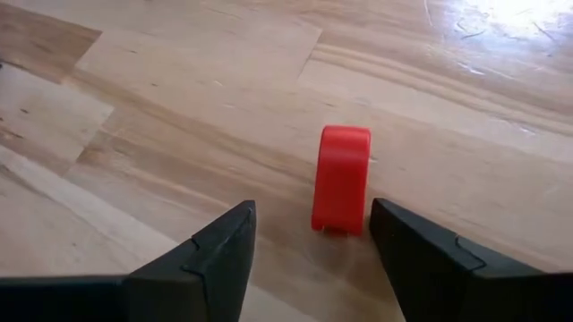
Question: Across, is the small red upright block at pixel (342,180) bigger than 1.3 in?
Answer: Nope.

